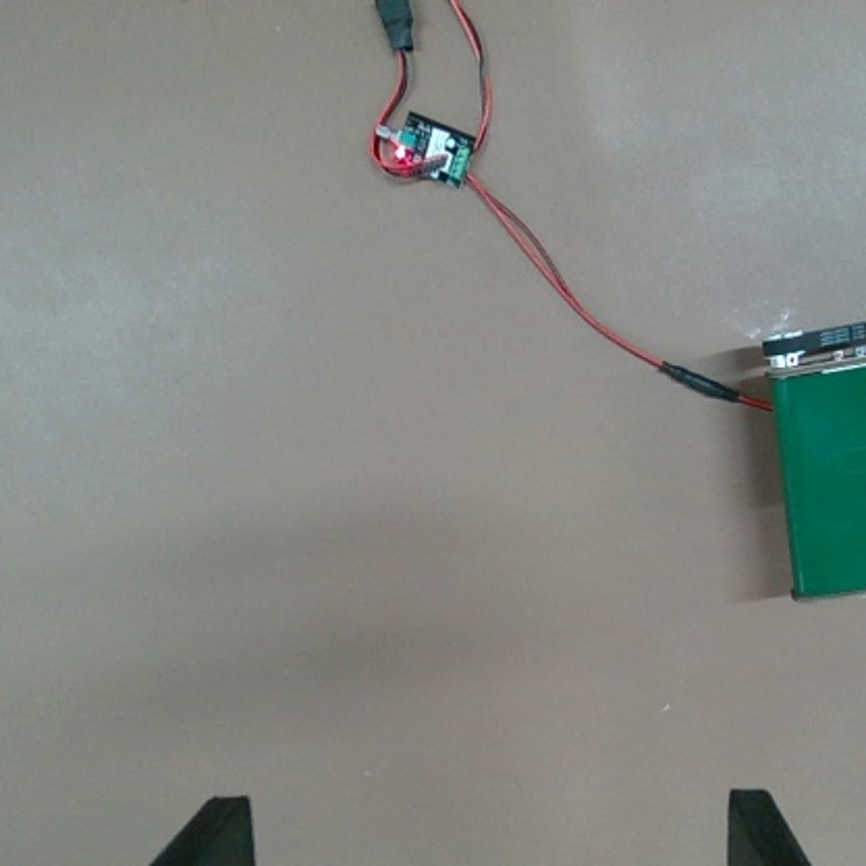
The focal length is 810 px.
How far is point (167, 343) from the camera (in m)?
0.586
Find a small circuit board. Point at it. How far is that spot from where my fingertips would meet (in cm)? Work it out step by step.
Where the fingertips would meet: at (495, 811), depth ≈ 16.4 cm
Small circuit board: at (430, 144), depth ≈ 54.2 cm
Ahead = object depth - fingertip depth = 54.2 - 16.4 = 37.8 cm
Right of the fingertips ≈ -6.8 cm
Down from the fingertips ≈ -30.8 cm
Straight-line distance = √(ahead² + right² + down²) = √(37.8² + (-6.8)² + (-30.8)²) = 49.2 cm
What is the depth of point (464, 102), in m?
0.544
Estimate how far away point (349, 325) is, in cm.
57.9
